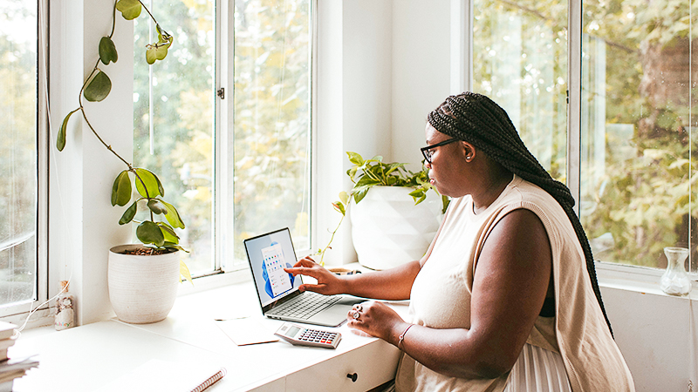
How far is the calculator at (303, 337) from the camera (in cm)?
124.4
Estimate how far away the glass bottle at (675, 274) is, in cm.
161.8
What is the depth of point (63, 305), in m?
1.341
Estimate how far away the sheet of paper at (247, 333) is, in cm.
132.0
